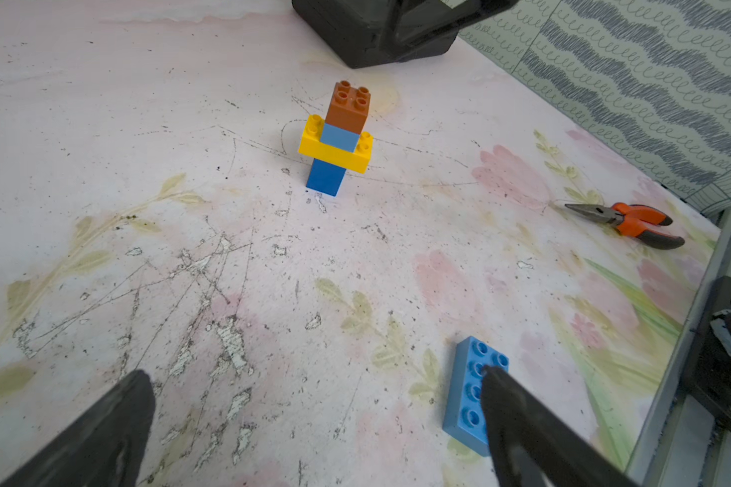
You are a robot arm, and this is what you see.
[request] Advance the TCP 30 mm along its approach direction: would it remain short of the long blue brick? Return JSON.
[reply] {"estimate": true}
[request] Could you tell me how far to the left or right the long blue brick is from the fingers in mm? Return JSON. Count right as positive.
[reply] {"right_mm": 101}
